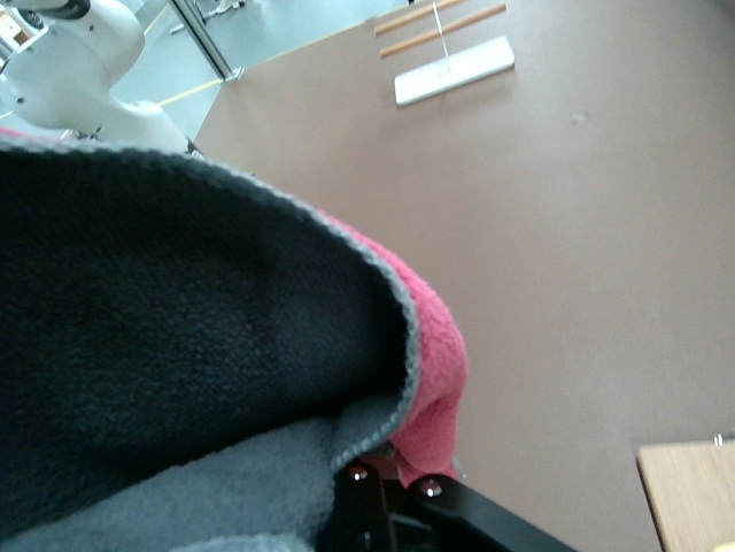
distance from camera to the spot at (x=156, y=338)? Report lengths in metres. Approximately 0.144m.
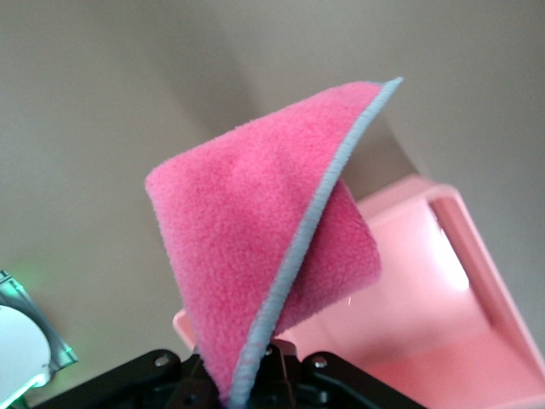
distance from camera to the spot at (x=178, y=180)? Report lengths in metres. Approximately 0.134m.
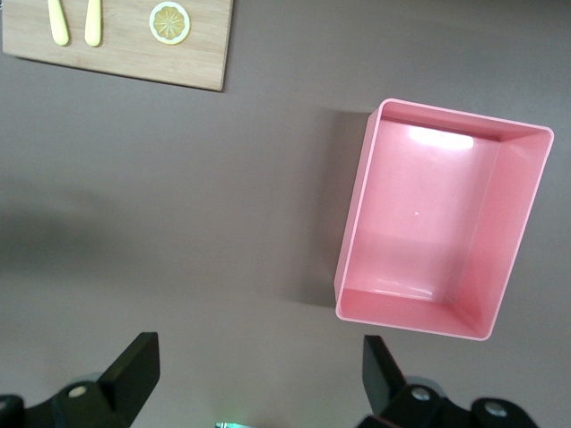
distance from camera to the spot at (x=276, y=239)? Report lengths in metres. Approximately 0.594m.
